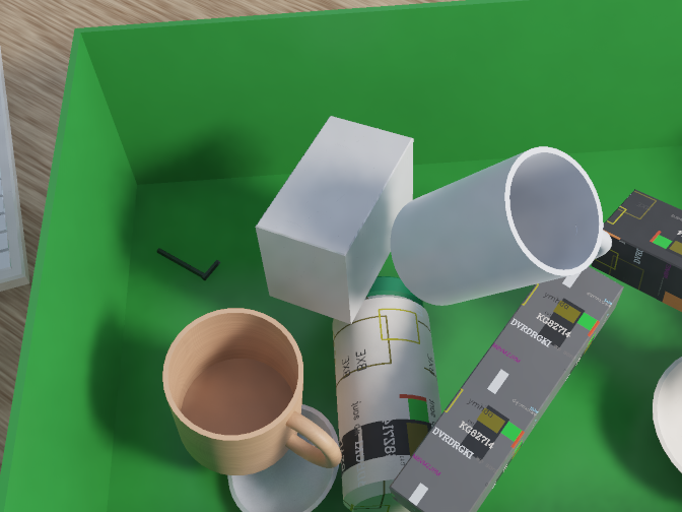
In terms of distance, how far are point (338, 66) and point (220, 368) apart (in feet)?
0.772

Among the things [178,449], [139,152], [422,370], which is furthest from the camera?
[139,152]

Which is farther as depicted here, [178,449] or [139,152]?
[139,152]

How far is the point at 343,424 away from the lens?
0.556 meters

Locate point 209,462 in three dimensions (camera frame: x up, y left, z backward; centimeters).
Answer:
(-13.0, 8.3, -54.6)

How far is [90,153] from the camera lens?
604 mm

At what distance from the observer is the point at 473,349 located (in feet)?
2.090

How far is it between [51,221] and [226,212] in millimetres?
221

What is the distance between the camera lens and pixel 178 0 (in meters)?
0.874

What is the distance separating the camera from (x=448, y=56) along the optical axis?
2.094 ft

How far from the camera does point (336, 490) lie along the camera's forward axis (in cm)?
58.2

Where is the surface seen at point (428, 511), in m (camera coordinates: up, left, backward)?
(-0.139, -0.048, -0.472)

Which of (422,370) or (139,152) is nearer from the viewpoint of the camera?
(422,370)

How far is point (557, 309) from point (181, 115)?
0.329m

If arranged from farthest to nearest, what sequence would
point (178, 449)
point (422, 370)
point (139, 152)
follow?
point (139, 152) → point (178, 449) → point (422, 370)

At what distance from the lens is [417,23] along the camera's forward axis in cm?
61.1

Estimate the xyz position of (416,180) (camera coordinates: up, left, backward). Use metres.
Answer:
(0.063, -0.063, -0.729)

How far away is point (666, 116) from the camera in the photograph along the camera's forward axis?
70.7 centimetres

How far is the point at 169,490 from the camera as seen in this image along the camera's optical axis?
587 millimetres

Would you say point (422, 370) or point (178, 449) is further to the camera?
point (178, 449)

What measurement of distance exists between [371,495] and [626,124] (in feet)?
1.253

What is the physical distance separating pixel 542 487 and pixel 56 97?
1.797 feet

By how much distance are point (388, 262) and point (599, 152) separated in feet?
0.693
